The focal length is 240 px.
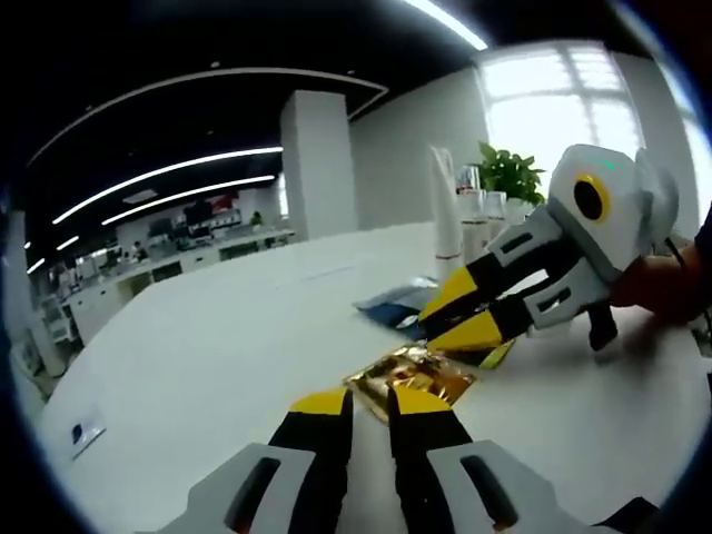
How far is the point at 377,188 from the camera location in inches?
138.91

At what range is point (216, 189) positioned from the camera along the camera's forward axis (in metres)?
4.36

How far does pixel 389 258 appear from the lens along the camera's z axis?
1.634 feet

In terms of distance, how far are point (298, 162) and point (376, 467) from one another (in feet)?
9.43

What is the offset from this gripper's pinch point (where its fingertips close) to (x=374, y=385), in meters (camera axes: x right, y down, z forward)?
(0.007, 0.016, 0.018)

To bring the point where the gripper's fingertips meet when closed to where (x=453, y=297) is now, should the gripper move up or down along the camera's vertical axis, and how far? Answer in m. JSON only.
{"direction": "up", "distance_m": 0.040}

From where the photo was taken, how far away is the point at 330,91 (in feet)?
7.91

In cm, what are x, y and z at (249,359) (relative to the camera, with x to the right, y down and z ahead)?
(-10.4, 6.9, 18.3)

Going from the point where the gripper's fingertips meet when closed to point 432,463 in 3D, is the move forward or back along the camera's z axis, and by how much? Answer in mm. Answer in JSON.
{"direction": "back", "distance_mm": 75}

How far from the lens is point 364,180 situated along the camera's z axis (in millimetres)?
3746

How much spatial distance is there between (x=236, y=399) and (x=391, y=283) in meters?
0.26

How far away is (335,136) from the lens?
2.53m

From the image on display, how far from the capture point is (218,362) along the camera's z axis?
179 millimetres

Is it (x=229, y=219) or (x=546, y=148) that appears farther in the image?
(x=229, y=219)

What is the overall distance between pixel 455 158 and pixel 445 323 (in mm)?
2782

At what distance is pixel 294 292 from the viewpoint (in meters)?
0.35

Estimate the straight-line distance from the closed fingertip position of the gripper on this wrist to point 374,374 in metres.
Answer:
0.03

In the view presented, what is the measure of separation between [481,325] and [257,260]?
0.72 meters

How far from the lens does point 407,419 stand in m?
0.07

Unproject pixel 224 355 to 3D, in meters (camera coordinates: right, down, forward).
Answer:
(-0.138, 0.071, 0.190)

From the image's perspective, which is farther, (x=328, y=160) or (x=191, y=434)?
(x=328, y=160)

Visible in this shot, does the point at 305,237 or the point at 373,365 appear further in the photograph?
the point at 305,237

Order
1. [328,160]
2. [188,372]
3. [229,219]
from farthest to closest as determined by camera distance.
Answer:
[229,219]
[328,160]
[188,372]

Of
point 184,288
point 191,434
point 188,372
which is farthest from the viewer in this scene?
point 184,288

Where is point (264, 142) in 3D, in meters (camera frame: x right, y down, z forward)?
(-1.994, -2.685, 3.676)

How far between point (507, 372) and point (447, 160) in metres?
0.26

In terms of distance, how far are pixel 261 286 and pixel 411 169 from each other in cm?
301.3
